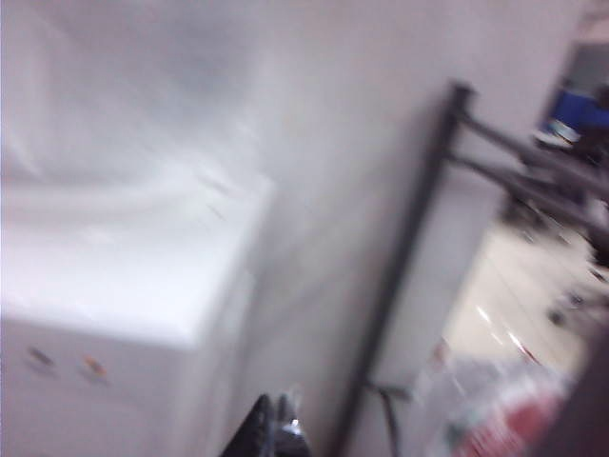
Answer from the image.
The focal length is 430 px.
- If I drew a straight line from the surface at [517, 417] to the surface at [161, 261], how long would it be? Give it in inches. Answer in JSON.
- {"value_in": 11.7}
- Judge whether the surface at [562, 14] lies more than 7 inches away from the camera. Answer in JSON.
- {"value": true}
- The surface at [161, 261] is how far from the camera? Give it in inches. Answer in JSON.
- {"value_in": 9.5}
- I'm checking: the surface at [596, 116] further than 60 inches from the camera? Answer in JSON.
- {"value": true}
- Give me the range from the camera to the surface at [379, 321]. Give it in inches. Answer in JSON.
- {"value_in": 19.7}
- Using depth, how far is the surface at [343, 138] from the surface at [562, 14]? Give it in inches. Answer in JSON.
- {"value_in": 8.9}
